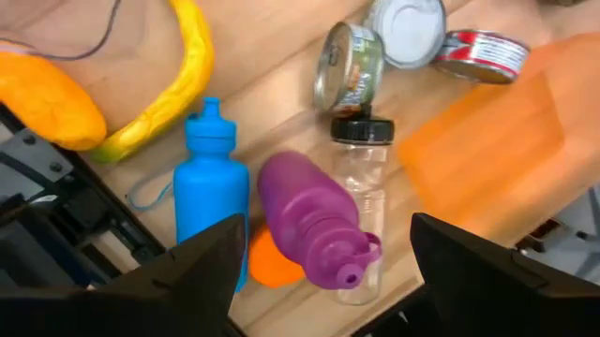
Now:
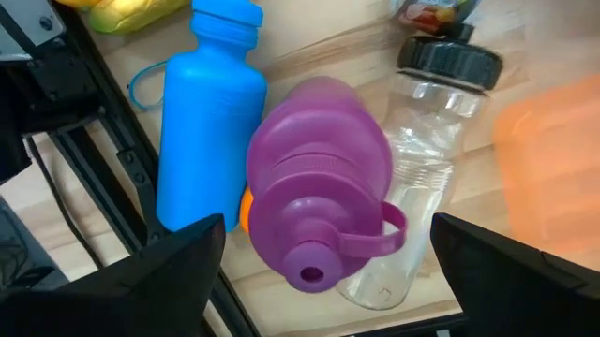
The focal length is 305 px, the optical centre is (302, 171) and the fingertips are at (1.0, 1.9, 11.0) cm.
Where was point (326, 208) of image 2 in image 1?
[342, 246]
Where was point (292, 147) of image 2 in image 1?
[301, 216]
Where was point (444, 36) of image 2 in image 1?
[357, 117]
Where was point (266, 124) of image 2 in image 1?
[276, 208]
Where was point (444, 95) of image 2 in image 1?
[367, 152]
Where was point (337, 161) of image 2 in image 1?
[337, 219]
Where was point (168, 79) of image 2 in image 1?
[177, 187]
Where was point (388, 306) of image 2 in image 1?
[371, 298]
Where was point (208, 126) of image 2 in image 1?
[216, 212]
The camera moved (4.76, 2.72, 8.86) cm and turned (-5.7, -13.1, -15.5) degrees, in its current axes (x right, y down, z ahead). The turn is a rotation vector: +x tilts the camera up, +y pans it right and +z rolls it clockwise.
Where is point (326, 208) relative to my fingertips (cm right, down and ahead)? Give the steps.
In image 1: (342, 246)
Lens distortion: small
With the camera's turn undone = (342, 246) rotated by (5.7, 13.1, 15.5) degrees = (395, 235)
Disparity in x = 395 - 326 = 69 px
Pixels from centre = 395 - 302 = 93 px
Depth = (focal length * move right - pixels from centre * move ahead) / disparity = (305 * 4.76 - 93 * 8.86) / 69 = (1451.8 - 823.98) / 69 = 627.82 / 69 = 9.1 cm
Right of the camera = (x - centre x) * depth / focal length = (326 - 302) * 9.1 / 305 = 0.7 cm
Down from the camera = (y - centre y) * depth / focal length = (208 - 171) * 9.1 / 305 = 1.1 cm
From the fingertips = (right, down, depth) - fingertips = (0.7, 1.1, 9.1) - (1.0, 1.9, 11.0) = (-0.3, -0.8, -1.9) cm
Is that point where the fingertips would close? maybe
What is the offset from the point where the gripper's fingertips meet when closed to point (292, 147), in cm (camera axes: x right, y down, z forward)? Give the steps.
In image 1: (301, 216)
Lens distortion: small
With the camera's turn undone = (301, 216) rotated by (5.7, 13.1, 15.5) degrees = (363, 194)
Disparity in x = 363 - 292 = 71 px
Pixels from centre = 363 - 302 = 61 px
Depth = (focal length * move right - pixels from centre * move ahead) / disparity = (305 * 4.76 - 61 * 8.86) / 71 = (1451.8 - 540.46) / 71 = 911.34 / 71 = 12.8 cm
Right of the camera = (x - centre x) * depth / focal length = (292 - 302) * 12.8 / 305 = -0.4 cm
Down from the camera = (y - centre y) * depth / focal length = (147 - 171) * 12.8 / 305 = -1.0 cm
From the fingertips = (right, down, depth) - fingertips = (-0.4, -1.0, 12.8) - (1.0, 1.9, 11.0) = (-1.4, -2.9, 1.8) cm
Is that point where the fingertips would close? no
